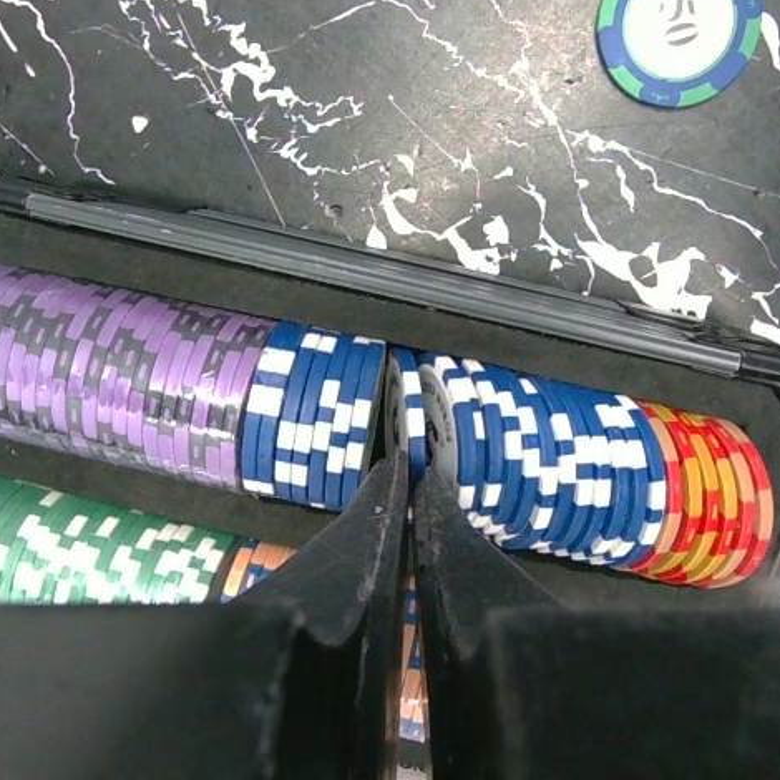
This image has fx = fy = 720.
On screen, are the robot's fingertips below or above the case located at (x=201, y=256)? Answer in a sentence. The robot's fingertips appear below the case located at (x=201, y=256) in the picture.
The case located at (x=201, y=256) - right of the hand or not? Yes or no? no
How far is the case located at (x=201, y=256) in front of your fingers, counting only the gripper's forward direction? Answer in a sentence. In the pointing direction, the distance still to close between the jaws and the case located at (x=201, y=256) is 1.6 inches.
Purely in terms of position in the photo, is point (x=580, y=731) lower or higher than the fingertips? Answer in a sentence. Point (x=580, y=731) is lower in the photo.
